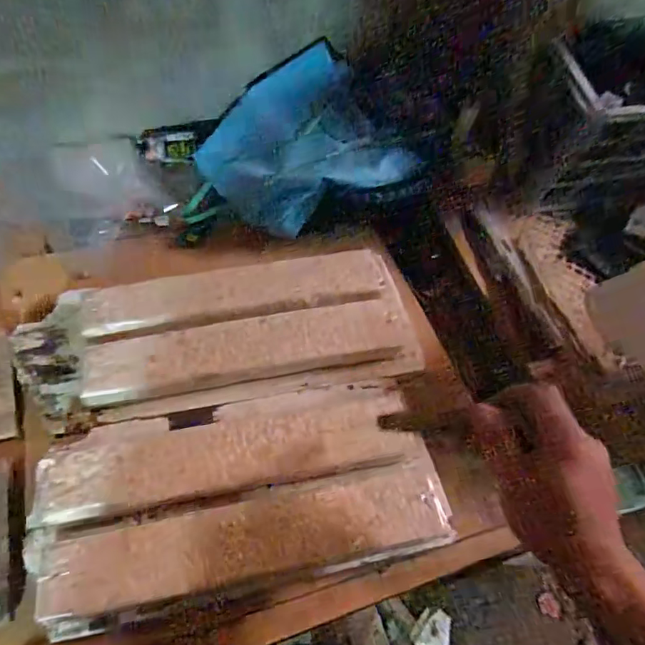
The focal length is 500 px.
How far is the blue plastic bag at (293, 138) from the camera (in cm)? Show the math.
Edges: (199, 175), (346, 63)
Actual size ≈ 26.5 cm
Apparent size = sqrt((346 - 199)^2 + (175 - 63)^2) = 185 px
Distance = focal length * actual size / apparent size = 500 * 26.5 / 185 = 71.6 cm
